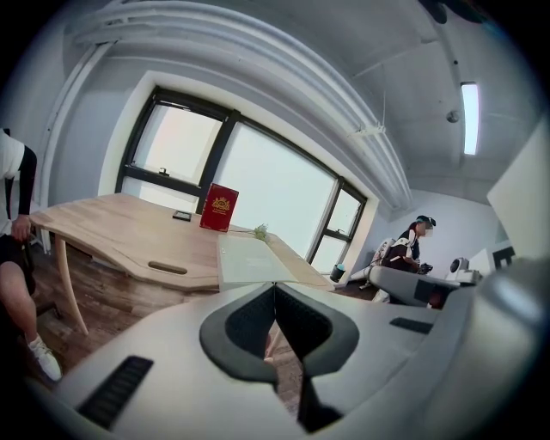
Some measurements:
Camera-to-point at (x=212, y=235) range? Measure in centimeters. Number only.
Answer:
66
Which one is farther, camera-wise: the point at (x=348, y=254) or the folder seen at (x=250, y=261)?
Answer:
point at (x=348, y=254)
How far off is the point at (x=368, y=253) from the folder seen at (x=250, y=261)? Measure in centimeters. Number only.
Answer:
278
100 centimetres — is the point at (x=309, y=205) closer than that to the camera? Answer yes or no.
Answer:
No.
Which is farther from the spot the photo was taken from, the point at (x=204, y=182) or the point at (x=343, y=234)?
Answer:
point at (x=343, y=234)
